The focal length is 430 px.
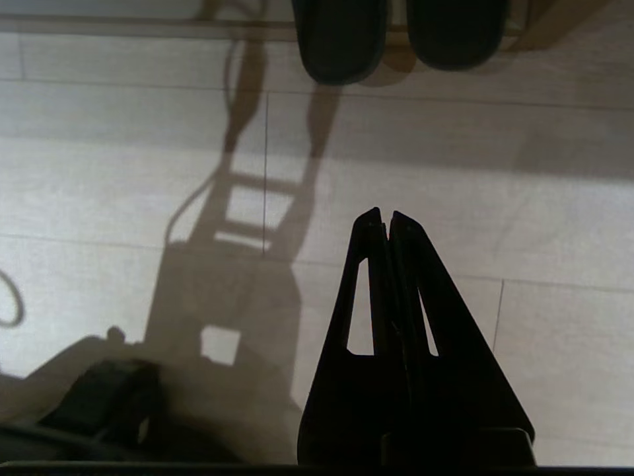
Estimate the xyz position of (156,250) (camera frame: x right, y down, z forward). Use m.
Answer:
(-0.201, 0.016, 0.555)

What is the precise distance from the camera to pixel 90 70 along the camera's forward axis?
0.524m

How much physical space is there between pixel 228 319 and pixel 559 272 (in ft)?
1.311

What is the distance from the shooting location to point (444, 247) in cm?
47.7

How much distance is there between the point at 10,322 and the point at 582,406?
0.754 meters

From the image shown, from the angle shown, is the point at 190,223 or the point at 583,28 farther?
the point at 190,223

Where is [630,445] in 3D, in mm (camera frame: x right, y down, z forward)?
(371, 247, 468)

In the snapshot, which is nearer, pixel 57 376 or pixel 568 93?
pixel 568 93

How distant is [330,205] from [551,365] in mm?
319

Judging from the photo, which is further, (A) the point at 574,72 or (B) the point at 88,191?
(B) the point at 88,191

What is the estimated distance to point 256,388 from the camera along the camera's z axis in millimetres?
563

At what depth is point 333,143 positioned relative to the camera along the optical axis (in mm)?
481

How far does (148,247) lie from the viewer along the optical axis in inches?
21.92

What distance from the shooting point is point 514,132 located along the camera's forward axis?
43.5cm

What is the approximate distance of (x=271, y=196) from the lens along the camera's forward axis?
0.509 meters

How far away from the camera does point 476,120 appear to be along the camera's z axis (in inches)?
17.37

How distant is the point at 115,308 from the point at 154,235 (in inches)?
4.63

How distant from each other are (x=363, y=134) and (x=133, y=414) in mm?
419

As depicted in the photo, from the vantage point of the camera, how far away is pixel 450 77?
1.438 ft

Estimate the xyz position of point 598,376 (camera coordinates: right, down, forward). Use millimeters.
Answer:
(326, 161, 463)

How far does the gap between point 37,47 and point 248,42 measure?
25.9cm
